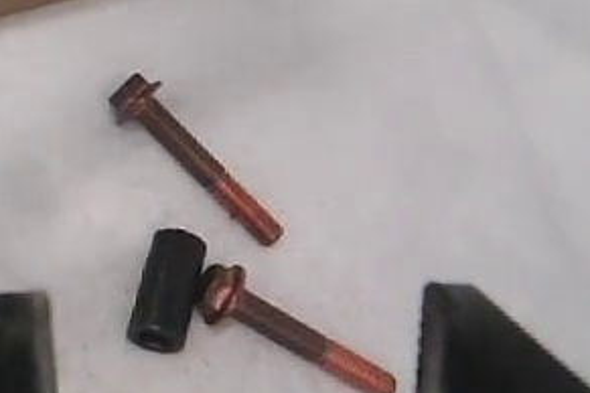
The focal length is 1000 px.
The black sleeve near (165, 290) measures 1.7 cm across.
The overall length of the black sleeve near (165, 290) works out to 3.6 cm.
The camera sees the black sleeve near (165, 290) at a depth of 29.4 cm.
